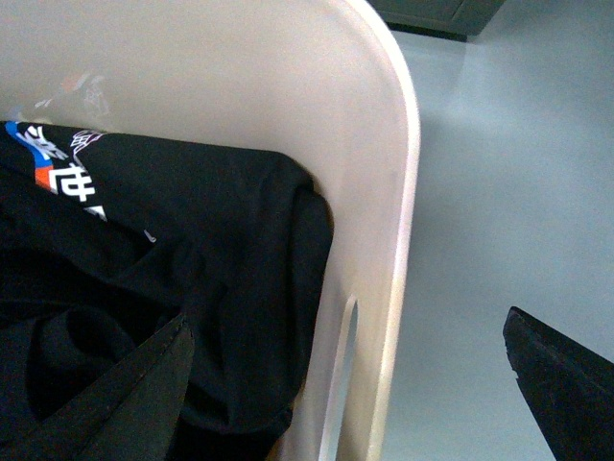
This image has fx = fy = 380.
For alignment with the black garment at pixel (214, 234), the direction of travel is left.
The forward offset of the black garment at pixel (214, 234) from the gripper's fingertips along the gripper's pointing direction is 12.3 centimeters.
